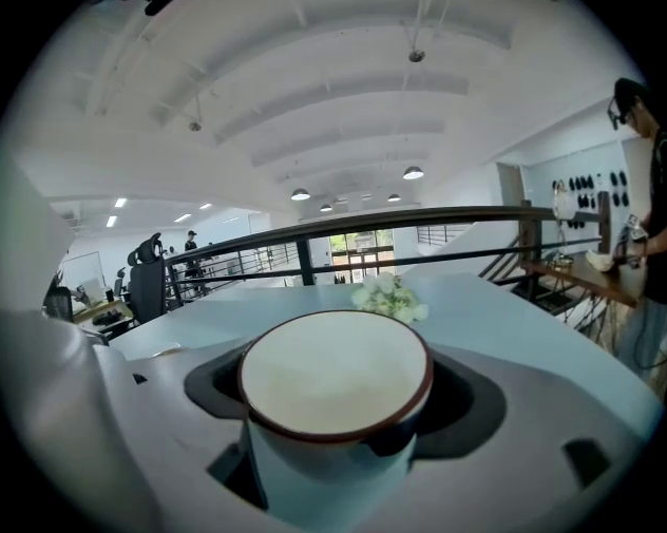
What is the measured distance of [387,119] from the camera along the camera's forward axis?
276.7 cm

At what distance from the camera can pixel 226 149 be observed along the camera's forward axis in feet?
9.945

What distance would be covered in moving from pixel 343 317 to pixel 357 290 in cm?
28.4

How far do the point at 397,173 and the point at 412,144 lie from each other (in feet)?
4.524

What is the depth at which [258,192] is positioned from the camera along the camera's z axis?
4.720 m

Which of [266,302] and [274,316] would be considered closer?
[274,316]

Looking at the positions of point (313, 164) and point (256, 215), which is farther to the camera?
point (256, 215)

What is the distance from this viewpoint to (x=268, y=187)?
198.69 inches

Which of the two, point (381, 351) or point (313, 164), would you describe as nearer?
point (381, 351)

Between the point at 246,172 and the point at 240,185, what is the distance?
0.426m

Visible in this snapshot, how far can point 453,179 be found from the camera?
3.430 meters

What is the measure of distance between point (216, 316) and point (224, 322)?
0.080 metres

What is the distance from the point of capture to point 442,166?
365.0 cm

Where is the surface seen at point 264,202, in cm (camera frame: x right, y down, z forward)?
(-244.5, -226.8, 515.6)

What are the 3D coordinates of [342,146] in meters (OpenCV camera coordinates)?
(0.234, -3.282, 3.728)

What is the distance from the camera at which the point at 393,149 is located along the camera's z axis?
3.750m

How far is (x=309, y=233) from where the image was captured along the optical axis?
2.383 feet

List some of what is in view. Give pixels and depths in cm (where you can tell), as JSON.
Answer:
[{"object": "cup", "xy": [336, 373]}, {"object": "flowers", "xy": [389, 299], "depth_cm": 32.0}]
